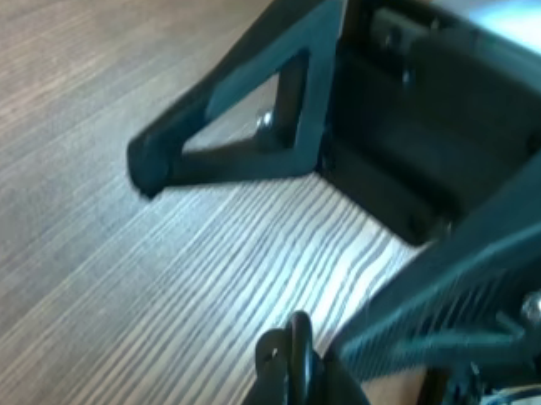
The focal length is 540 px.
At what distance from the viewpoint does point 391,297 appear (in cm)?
10.2

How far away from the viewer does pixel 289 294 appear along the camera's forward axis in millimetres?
391

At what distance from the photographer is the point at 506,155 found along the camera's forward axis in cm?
14.1

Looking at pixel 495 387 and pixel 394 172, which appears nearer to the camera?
pixel 394 172

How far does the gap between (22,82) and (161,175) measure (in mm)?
217

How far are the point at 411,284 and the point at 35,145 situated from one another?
26.8 centimetres

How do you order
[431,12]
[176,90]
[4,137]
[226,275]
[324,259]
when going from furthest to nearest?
[324,259] → [176,90] → [226,275] → [4,137] → [431,12]

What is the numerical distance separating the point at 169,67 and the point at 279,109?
235 mm

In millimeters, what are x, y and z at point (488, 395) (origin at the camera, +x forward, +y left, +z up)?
(447, -185, -164)

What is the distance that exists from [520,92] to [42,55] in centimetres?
29.3

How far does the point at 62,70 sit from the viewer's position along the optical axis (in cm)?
34.0

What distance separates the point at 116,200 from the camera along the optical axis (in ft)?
1.091

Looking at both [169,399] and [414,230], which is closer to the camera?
[414,230]

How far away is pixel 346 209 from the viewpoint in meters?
0.463

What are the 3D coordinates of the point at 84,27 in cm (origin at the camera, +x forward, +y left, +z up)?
(36.1, 12.1, 11.5)

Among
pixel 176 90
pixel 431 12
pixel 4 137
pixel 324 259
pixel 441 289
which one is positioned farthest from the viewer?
pixel 324 259

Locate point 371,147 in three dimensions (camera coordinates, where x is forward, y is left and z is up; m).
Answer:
(0.180, -0.034, 0.019)

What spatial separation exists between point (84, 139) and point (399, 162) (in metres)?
0.223

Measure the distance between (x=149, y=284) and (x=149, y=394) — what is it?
62mm

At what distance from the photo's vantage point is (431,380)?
0.443m

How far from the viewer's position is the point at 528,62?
5.34 inches

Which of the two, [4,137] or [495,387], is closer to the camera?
[4,137]

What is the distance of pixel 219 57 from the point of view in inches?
16.93
